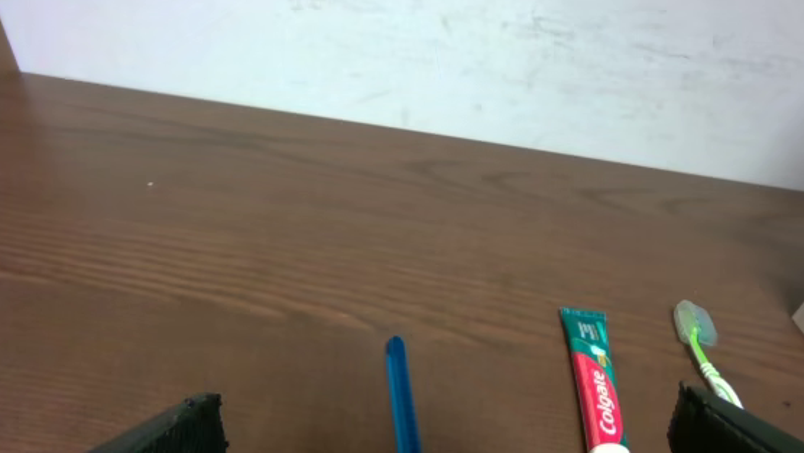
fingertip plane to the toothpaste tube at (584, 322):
21 cm.
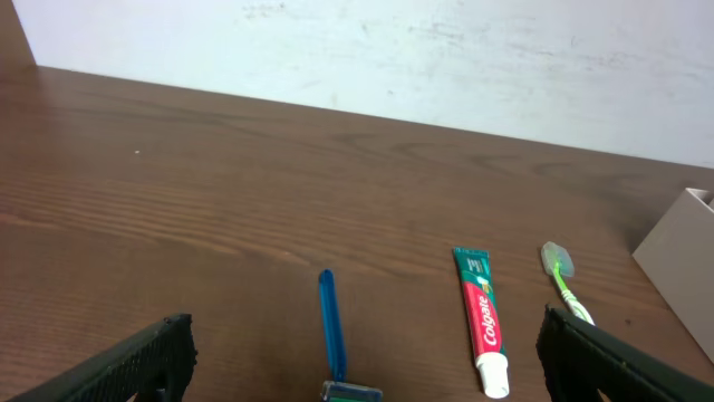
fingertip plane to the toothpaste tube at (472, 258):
21 cm.
